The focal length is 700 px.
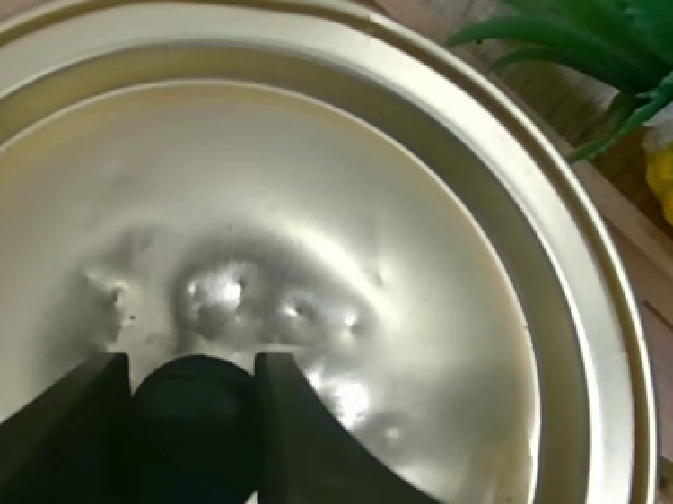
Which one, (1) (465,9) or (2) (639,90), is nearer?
(2) (639,90)

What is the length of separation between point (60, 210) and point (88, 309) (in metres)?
0.021

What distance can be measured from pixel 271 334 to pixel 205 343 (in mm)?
14

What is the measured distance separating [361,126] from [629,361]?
2.69 inches

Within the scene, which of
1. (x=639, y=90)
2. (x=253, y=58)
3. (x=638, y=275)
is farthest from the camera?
(x=638, y=275)

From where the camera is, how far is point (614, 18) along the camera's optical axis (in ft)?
0.537

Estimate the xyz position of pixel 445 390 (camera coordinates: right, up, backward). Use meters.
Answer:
(0.022, -0.028, -0.146)

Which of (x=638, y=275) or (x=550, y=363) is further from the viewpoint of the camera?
(x=638, y=275)

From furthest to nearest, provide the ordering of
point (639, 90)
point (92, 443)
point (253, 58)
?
1. point (639, 90)
2. point (253, 58)
3. point (92, 443)

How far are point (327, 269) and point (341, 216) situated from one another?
1.1cm

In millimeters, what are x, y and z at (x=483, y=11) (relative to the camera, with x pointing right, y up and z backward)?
(44, 72, -210)

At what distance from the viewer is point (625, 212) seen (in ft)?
0.637

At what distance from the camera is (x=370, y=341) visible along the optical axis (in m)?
0.146

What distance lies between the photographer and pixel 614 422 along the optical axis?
14.1 cm

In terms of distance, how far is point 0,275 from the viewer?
0.136 m

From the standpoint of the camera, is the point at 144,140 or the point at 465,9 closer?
the point at 144,140

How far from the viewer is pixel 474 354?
5.73 inches

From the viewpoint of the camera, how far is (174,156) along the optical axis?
5.44 inches

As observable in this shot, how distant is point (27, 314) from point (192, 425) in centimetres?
4.7

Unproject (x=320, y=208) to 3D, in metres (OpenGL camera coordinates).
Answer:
(-0.004, 0.009, -0.143)

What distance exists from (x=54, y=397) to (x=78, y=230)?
0.043 meters

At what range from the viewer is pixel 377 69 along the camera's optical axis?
0.449 feet

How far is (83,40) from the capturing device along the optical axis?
129 mm
